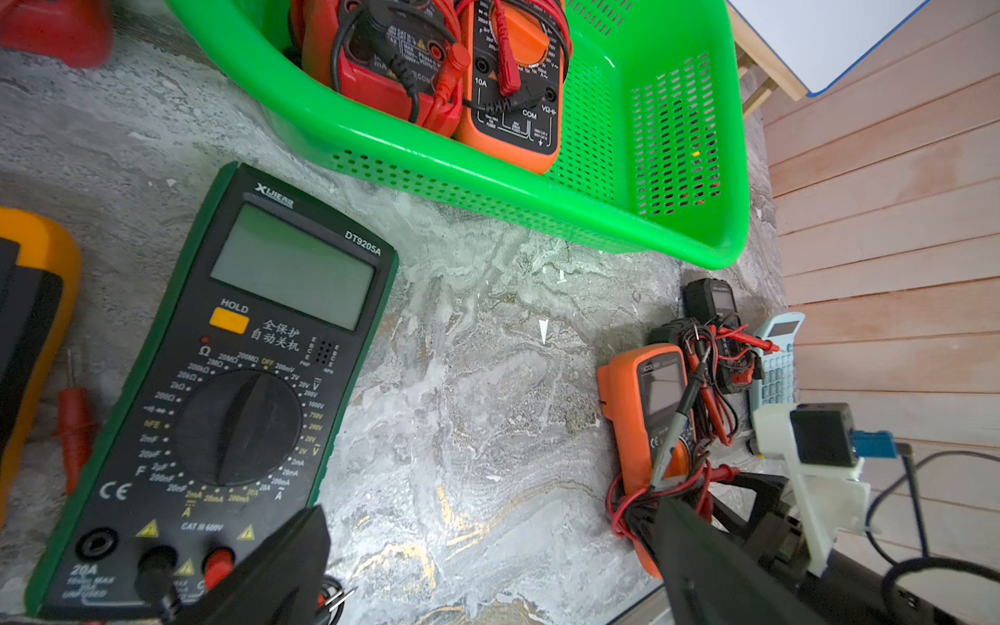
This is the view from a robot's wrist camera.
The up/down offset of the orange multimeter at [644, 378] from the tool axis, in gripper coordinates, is 0.08 m down.
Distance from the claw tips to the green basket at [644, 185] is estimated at 0.33 m.
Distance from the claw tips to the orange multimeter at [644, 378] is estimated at 0.22 m.
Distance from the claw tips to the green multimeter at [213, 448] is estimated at 0.12 m.
